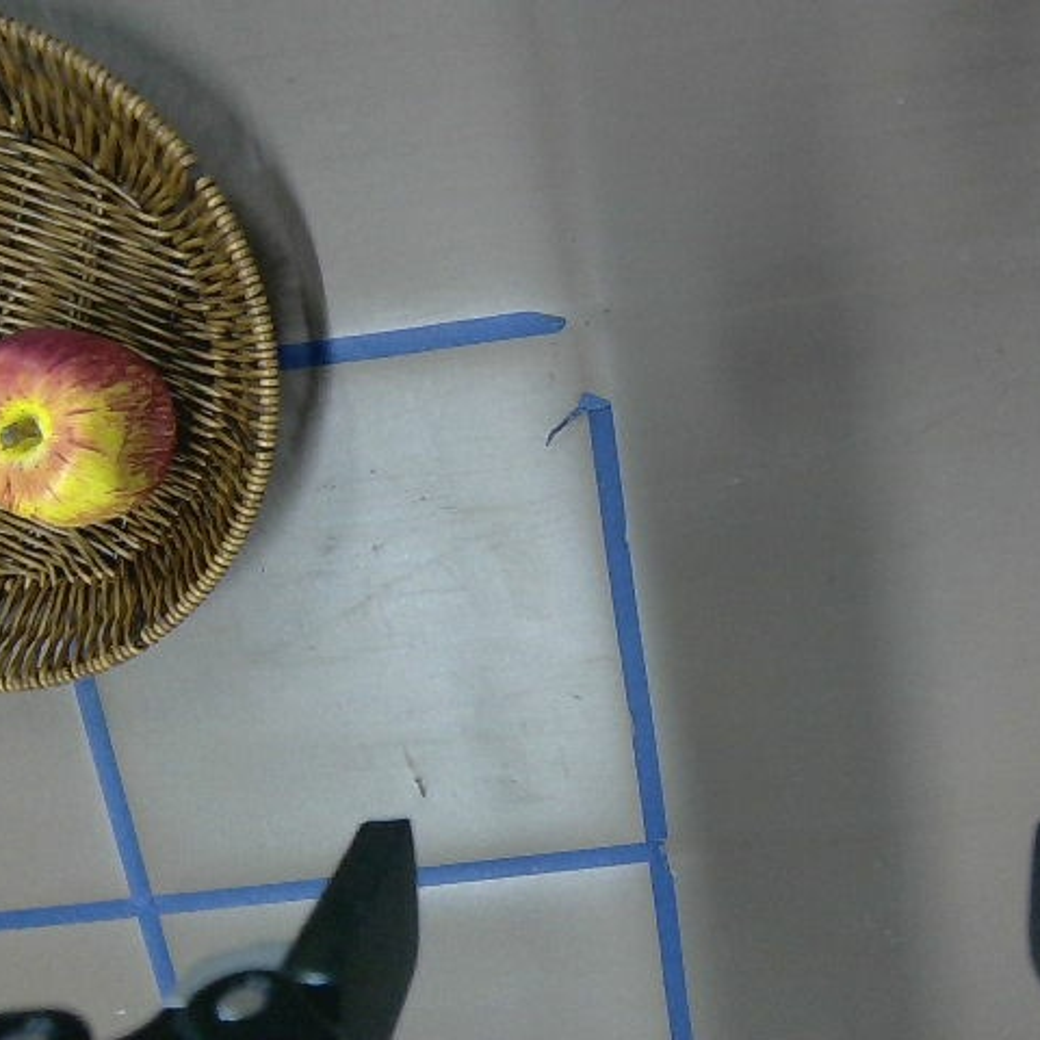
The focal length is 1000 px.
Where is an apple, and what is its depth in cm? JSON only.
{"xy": [57, 421], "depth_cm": 35.1}
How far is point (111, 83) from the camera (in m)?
0.34
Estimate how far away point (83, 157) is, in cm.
37.1
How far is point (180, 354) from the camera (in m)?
0.39
